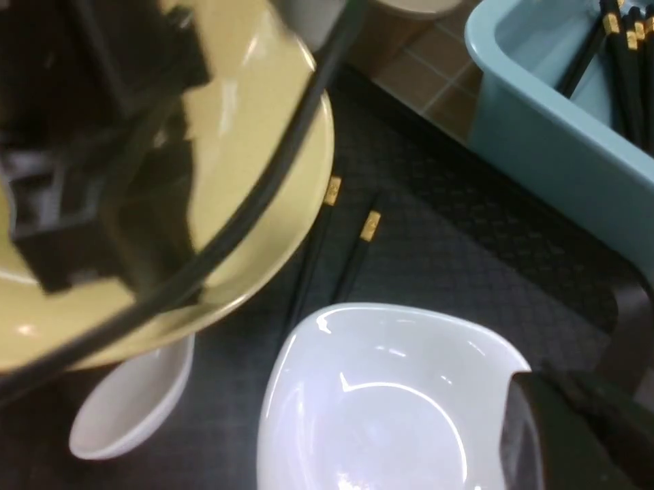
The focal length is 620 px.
Checking: how far is pixel (33, 60) from my camera right now in cm? Answer: 14.1cm
What depth would a depth sensor at the camera report for pixel (378, 88) in cm? Answer: 37.3cm
how about pixel (214, 355), is it farther than 19cm from the camera Answer: Yes
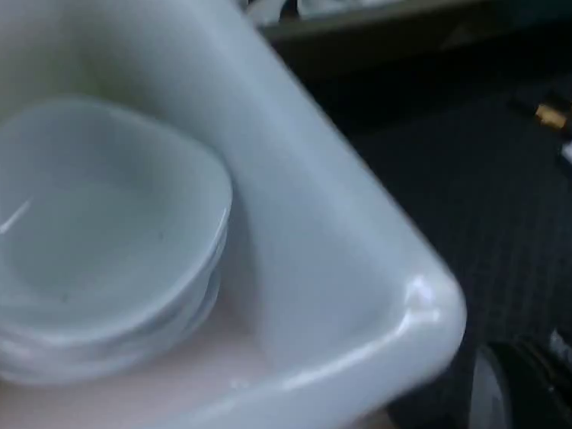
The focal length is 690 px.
Checking: how far is pixel (66, 350) from my camera right now in cm? Answer: 25.8cm
What depth would a depth sensor at the camera report for pixel (190, 76) in cm? Answer: 30.8cm
how about pixel (100, 176), is it farther than 20cm from the camera Answer: Yes
